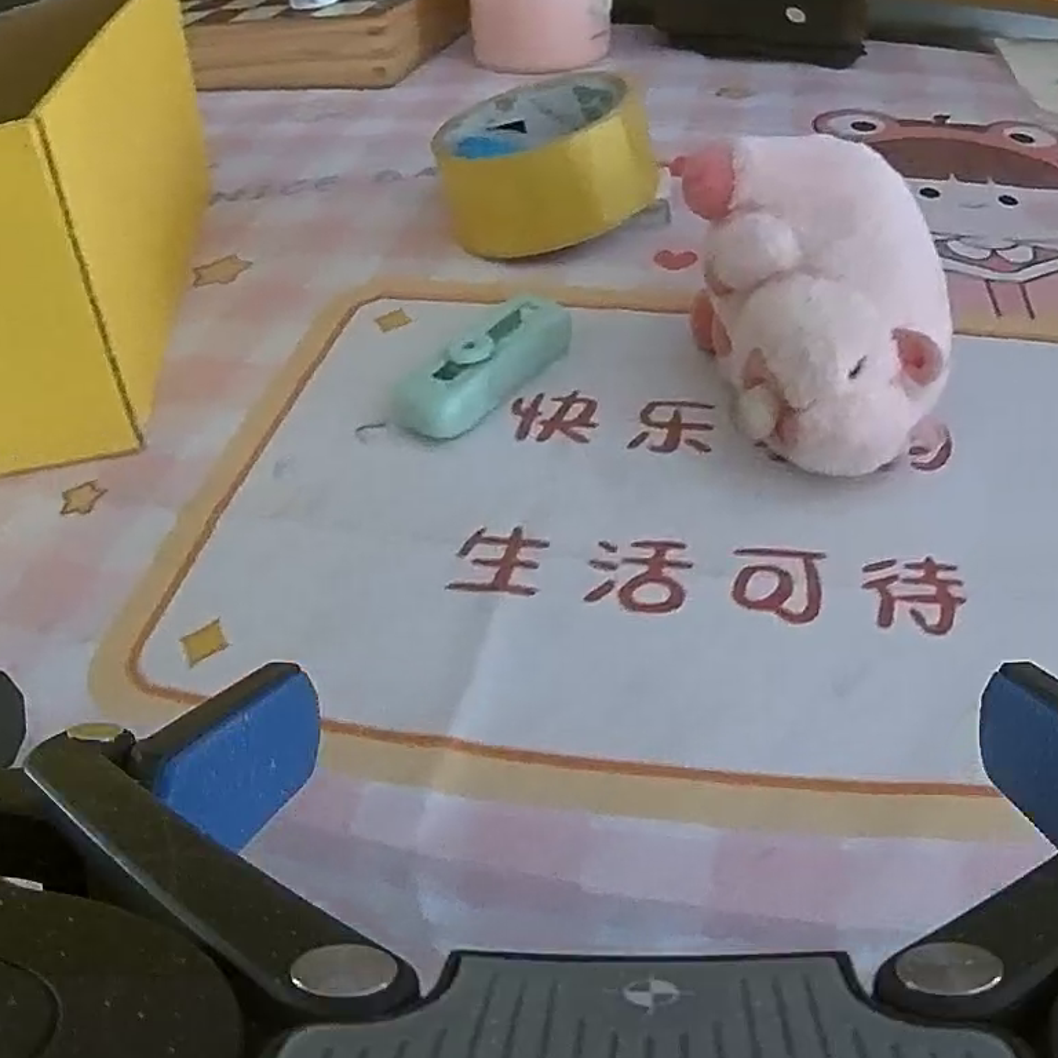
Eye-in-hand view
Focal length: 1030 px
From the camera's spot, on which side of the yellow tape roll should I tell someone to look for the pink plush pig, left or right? right
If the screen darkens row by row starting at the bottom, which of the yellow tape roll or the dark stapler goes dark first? the yellow tape roll
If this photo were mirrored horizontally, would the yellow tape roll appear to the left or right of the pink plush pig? right
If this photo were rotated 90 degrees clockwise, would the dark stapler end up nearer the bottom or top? bottom
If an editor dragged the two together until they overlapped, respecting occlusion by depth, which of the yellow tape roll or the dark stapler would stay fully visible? the yellow tape roll
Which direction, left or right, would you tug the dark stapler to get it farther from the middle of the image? right
